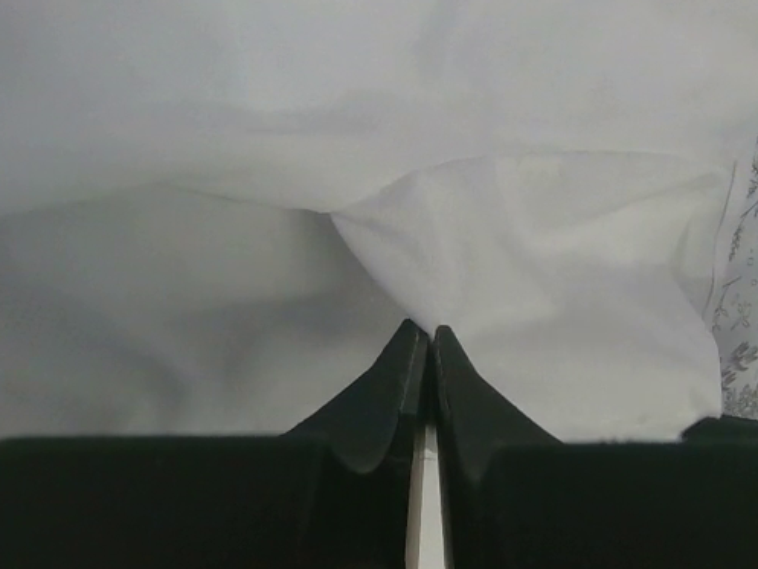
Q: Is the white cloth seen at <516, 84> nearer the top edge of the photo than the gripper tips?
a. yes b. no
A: a.
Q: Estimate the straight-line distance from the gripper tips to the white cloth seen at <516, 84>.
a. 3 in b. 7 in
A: a.
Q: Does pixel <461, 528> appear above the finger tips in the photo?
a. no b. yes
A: a.
